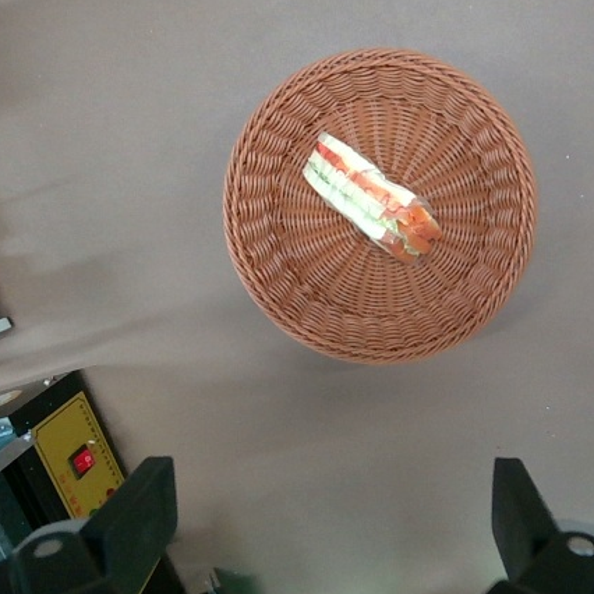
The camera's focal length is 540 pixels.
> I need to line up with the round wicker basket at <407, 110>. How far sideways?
Just about 4.2 cm to the right.
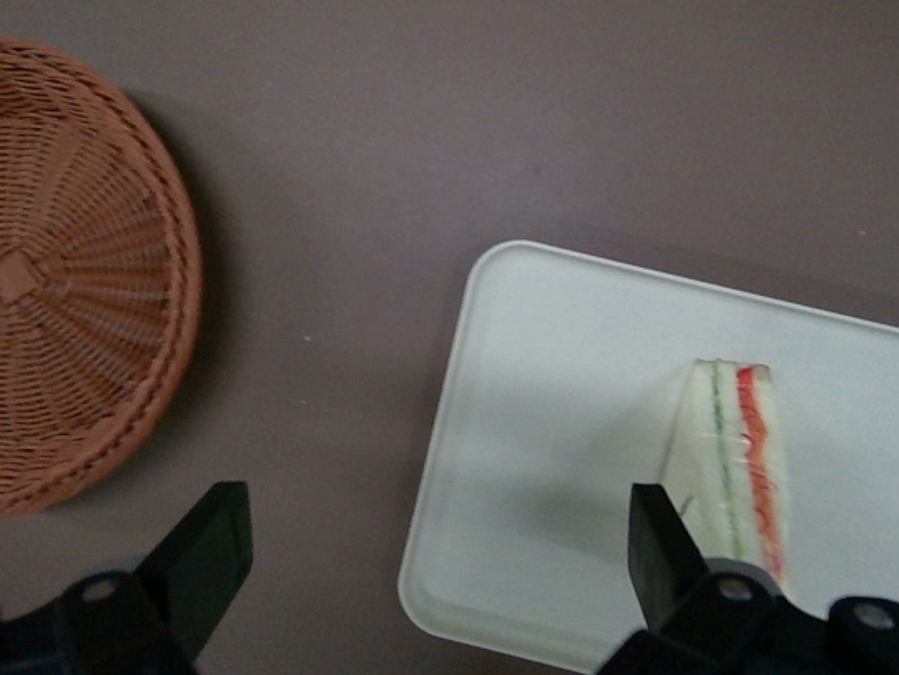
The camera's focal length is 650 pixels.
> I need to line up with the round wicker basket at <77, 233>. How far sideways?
Just about 26.1 cm to the left.
